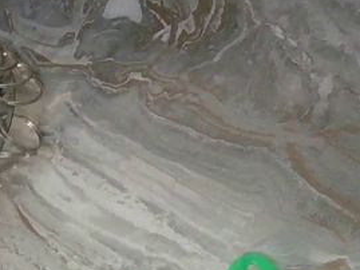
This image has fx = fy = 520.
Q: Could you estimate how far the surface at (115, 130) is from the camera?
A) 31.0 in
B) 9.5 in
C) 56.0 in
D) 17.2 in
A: B)
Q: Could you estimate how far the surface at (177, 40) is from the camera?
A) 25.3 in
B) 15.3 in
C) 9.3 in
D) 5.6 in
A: C)
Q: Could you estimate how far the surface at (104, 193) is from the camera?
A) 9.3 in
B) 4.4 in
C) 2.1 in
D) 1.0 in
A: A)
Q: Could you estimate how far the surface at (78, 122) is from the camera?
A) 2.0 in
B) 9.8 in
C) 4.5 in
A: B)
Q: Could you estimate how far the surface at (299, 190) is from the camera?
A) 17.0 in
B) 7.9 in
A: B)
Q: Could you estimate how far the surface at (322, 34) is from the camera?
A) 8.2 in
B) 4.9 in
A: A)
